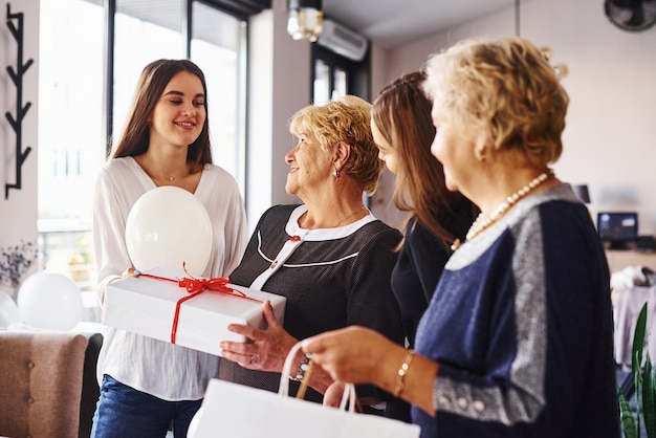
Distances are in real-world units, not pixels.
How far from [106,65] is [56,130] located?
0.59m

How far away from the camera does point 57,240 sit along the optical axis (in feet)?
12.3

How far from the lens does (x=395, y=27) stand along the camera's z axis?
24.7ft

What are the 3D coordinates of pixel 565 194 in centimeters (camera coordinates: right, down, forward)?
(32, -3, 91)

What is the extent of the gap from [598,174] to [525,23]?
6.41 feet

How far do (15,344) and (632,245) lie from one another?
6661 mm

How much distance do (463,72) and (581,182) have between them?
7.12 metres

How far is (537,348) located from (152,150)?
1.32 metres

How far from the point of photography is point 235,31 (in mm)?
5574

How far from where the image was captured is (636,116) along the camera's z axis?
728cm

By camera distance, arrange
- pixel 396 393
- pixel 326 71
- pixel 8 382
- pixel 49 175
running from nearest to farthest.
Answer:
pixel 396 393
pixel 8 382
pixel 49 175
pixel 326 71

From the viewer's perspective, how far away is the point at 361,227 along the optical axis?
5.08ft

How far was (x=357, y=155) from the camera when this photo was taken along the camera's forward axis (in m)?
1.61

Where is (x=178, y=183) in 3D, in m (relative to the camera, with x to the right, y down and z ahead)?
(-0.42, -0.10, 1.87)

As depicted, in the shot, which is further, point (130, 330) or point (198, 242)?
point (198, 242)

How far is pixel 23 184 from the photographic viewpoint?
335cm

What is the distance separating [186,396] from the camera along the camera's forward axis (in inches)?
64.3

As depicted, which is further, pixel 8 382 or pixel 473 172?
pixel 8 382

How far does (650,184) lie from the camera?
283 inches

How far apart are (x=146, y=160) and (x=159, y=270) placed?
0.45 meters

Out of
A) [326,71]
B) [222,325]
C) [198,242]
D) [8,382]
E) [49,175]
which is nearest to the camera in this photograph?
[222,325]

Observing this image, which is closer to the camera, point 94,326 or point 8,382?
point 8,382

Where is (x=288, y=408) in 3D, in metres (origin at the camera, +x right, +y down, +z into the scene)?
(-0.05, 0.25, 0.89)
